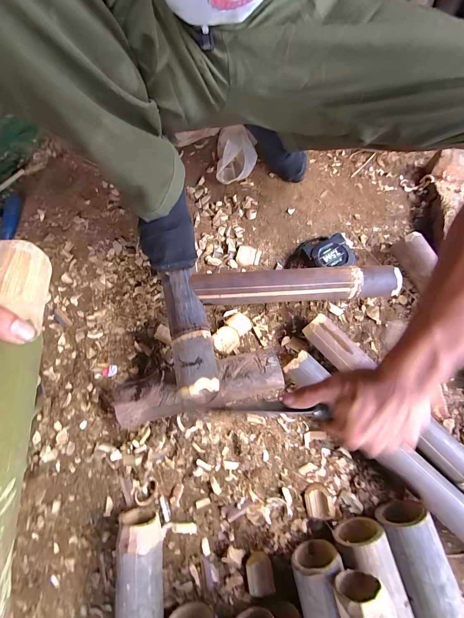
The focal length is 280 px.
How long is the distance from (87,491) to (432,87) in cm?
75.0

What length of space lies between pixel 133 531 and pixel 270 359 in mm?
309

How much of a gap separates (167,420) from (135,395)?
0.085 metres

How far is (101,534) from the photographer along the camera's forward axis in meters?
0.433

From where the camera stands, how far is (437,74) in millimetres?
326

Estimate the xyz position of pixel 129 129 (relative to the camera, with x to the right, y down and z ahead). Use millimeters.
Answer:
(-99, -174, 266)

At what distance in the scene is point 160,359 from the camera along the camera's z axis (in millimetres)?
503

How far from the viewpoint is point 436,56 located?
0.318m

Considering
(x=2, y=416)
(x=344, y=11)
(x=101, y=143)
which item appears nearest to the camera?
(x=2, y=416)

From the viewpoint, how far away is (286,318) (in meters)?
0.531

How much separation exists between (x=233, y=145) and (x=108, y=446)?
2.016 feet

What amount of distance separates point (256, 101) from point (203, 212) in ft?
0.759

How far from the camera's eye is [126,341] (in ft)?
1.677

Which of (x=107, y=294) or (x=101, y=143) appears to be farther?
(x=107, y=294)

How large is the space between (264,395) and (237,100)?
1.529ft

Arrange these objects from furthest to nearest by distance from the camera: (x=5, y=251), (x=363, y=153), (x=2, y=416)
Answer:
(x=363, y=153)
(x=5, y=251)
(x=2, y=416)

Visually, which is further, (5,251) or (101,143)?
(5,251)

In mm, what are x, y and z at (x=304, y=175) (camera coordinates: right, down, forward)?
(159, -294, 606)

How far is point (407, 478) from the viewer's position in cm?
43.6

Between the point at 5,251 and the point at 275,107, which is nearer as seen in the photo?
the point at 5,251

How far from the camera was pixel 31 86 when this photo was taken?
0.183 metres

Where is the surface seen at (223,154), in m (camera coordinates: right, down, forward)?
(-0.019, -0.323, 0.576)

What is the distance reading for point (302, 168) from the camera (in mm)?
605
